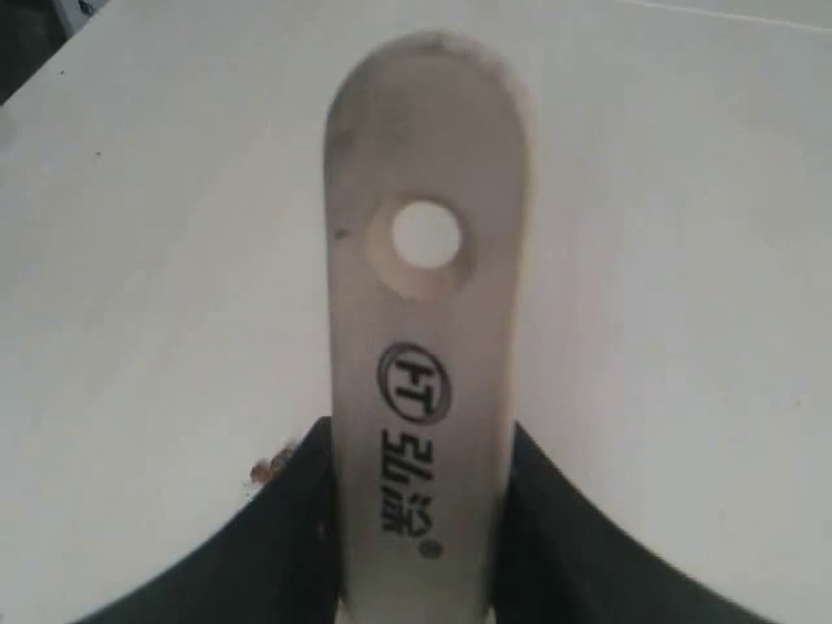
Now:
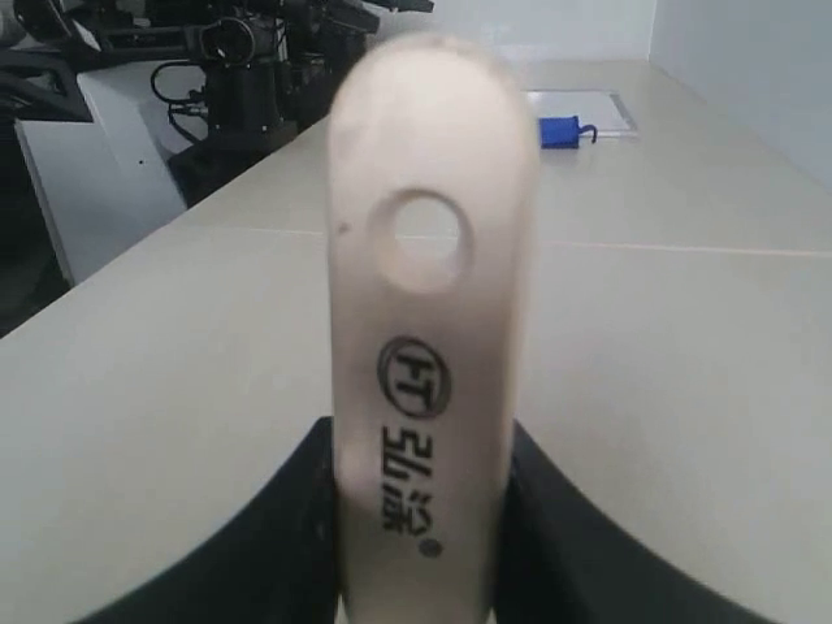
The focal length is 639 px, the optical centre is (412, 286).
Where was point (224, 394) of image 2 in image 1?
[272, 106]
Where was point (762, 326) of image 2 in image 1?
[706, 83]
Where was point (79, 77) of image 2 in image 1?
out of view
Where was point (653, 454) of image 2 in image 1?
[597, 174]
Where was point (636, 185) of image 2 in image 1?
out of view
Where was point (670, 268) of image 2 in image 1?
[647, 23]
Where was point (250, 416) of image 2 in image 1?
[297, 126]
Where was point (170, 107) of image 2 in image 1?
out of view
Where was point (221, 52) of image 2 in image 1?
out of view
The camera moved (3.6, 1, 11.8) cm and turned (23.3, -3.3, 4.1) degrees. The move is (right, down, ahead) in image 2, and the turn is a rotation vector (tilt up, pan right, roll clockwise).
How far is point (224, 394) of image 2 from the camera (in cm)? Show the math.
In image 1: (272, 106)
Lens distortion: small
Without the rotation = (272, 106) rotated by (-23.3, 3.3, -4.1) degrees = (311, 380)
Parallax in x = 311 − 224 = 87 px
Pixels from centre = 311 − 412 = -101 px
Depth = (focal length × move right − pixels from centre × move ahead) / parallax = (639 × 3.6 − (-101) × 11.8) / 87 = (2300.4 − (-1191.8)) / 87 = 3492.2 / 87 = 40.1 cm
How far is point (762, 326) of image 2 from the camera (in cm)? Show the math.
In image 1: (706, 83)
Lens distortion: small
Without the rotation = (706, 83) rotated by (-23.3, 3.3, -4.1) degrees = (730, 326)
Parallax in x = 730 − 762 = -32 px
Pixels from centre = 730 − 412 = 318 px
Depth = (focal length × move right − pixels from centre × move ahead) / parallax = (639 × 3.6 − 318 × 11.8) / (-32) = (2300.4 − 3752.4) / (-32) = -1452 / (-32) = 45.4 cm
